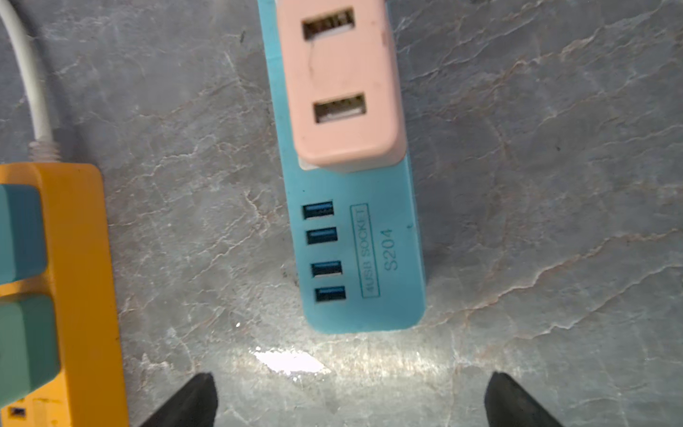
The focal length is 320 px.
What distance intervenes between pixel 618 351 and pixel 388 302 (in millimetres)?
100

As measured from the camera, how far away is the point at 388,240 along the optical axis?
0.118m

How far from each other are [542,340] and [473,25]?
0.130 meters

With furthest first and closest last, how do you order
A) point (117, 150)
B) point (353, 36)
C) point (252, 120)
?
point (117, 150) → point (252, 120) → point (353, 36)

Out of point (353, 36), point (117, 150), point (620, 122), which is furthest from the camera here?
point (117, 150)

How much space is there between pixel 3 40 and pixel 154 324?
18.6 cm

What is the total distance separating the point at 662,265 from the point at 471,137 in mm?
88

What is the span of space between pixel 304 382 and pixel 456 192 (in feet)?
0.383

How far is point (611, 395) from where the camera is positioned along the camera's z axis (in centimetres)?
13.2

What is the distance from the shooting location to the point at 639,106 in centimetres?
12.1

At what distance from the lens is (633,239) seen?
12.5 cm

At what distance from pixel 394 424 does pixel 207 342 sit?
0.346ft

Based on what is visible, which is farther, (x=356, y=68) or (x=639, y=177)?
(x=639, y=177)

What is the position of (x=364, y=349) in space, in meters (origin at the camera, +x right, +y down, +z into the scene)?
(0.012, 0.062, 0.156)

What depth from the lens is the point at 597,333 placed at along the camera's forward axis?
131mm

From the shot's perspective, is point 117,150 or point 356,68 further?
point 117,150

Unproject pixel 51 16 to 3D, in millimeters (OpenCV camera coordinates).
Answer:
(-167, -106, 186)

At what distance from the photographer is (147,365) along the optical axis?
0.189 m

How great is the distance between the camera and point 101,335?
181mm

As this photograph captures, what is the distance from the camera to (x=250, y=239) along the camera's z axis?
0.546 feet

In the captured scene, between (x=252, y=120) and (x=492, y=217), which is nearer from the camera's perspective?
(x=492, y=217)

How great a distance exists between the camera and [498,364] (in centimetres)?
14.2

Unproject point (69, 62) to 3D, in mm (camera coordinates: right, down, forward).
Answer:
(-156, -81, 185)
